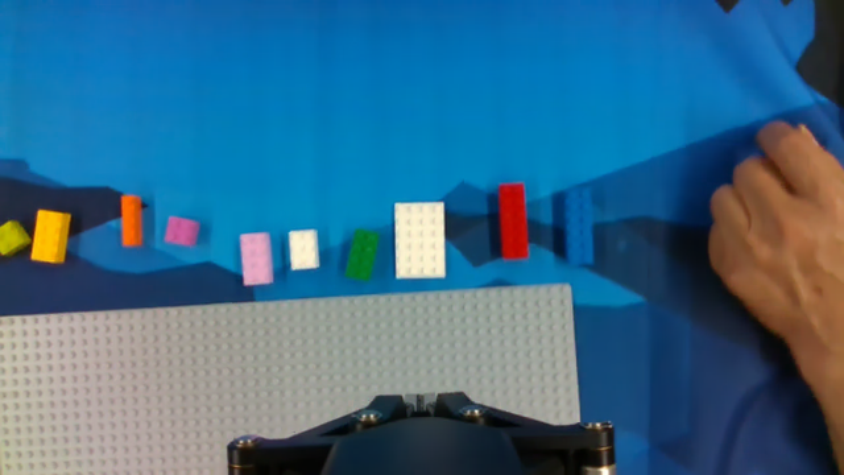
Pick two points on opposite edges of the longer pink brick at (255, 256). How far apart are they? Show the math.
Physical size ≈ 3.3 cm
Opposite edges: (254, 232), (258, 283)
Size in the image = sqrt((258 - 254)^2 + (283 - 232)^2) = 51 px
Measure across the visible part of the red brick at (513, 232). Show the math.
Physical size ≈ 4.8 cm
Opposite edges: (511, 184), (515, 259)
Size in the image = sqrt((515 - 511)^2 + (259 - 184)^2) = 75 px
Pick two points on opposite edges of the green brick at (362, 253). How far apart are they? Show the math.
Physical size ≈ 3.1 cm
Opposite edges: (357, 278), (367, 230)
Size in the image = sqrt((367 - 357)^2 + (278 - 230)^2) = 49 px
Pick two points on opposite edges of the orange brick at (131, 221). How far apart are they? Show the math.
Physical size ≈ 3.2 cm
Opposite edges: (131, 195), (131, 246)
Size in the image = 246 - 195 = 51 px
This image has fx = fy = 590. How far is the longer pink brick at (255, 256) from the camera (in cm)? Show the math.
Distance from the camera = focal length * physical size / size in the image = 590 * 3.3 / 51 = 38.2 cm
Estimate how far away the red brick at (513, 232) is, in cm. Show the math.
Distance from the camera = focal length * physical size / size in the image = 590 * 4.8 / 75 = 37.8 cm
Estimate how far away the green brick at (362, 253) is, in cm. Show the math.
Distance from the camera = focal length * physical size / size in the image = 590 * 3.1 / 49 = 37.3 cm
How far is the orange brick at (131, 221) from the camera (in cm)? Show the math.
Distance from the camera = focal length * physical size / size in the image = 590 * 3.2 / 51 = 37.0 cm
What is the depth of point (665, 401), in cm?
38.5
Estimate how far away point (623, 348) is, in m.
0.387
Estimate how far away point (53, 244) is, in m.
0.390
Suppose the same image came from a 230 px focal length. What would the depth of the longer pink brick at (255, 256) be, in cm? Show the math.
Distance from the camera = focal length * physical size / size in the image = 230 * 3.3 / 51 = 14.9 cm
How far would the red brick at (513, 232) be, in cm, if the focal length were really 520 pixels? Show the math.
Distance from the camera = focal length * physical size / size in the image = 520 * 4.8 / 75 = 33.3 cm
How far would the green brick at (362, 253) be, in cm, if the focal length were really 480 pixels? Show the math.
Distance from the camera = focal length * physical size / size in the image = 480 * 3.1 / 49 = 30.4 cm
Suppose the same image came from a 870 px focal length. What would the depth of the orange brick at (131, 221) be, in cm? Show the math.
Distance from the camera = focal length * physical size / size in the image = 870 * 3.2 / 51 = 54.6 cm
